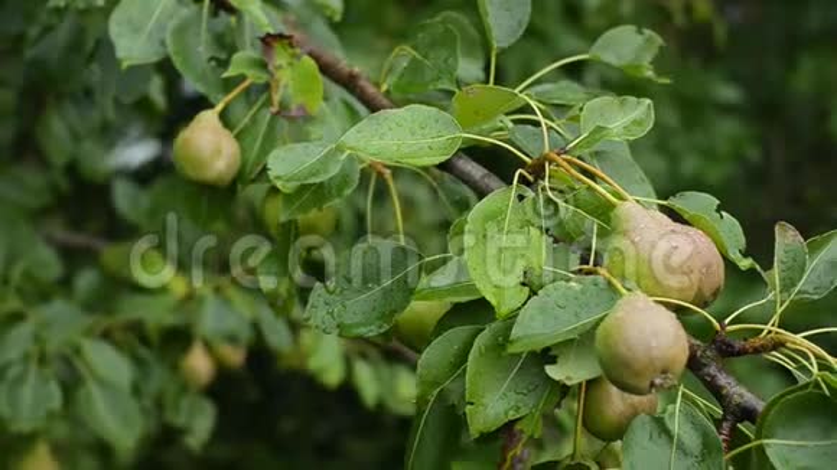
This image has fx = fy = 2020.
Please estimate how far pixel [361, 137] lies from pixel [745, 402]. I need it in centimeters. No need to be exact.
~22 cm
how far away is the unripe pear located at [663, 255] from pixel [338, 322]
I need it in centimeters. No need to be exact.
They're about 19 cm apart.
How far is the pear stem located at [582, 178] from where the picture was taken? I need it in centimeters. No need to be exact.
It's about 97 cm away.
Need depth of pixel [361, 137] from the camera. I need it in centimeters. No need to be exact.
The camera is 96 cm from pixel [361, 137].
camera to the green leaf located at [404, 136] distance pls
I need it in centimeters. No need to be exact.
It's about 97 cm away.
